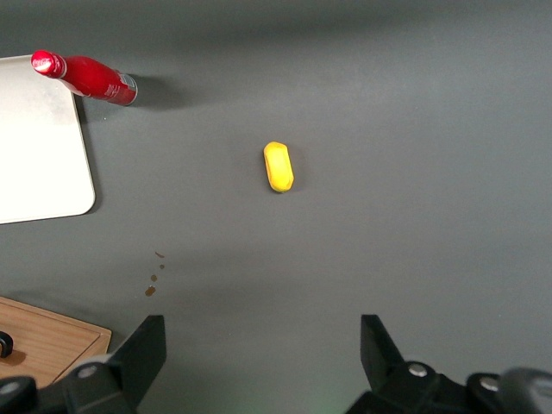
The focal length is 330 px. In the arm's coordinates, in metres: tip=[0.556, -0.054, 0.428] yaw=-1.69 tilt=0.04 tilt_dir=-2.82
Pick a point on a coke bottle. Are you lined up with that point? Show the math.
Coke bottle: at (86, 76)
Where the gripper would land: (271, 198)
Offset right in the image ~ -0.229 m
Offset up in the image ~ 0.182 m
Image right, in the arm's axes = (cos(yaw), sin(yaw)) = (cos(-1.69), sin(-1.69)) = (-0.119, -0.993)
Image up, in the arm's axes = (-sin(yaw), cos(yaw)) = (0.993, -0.119)
Move = offset right * image right + offset up * image up = -0.229 * (-0.119, -0.993) + 0.182 * (0.993, -0.119) = (0.208, 0.206) m
Goal = tip + move = (0.556, -0.054) + (0.208, 0.206) = (0.764, 0.152) m
Distance to move = sqrt(0.208**2 + 0.206**2) = 0.293 m
Lined up (within 0.02 m)? 0.293 >= 0.02, so no
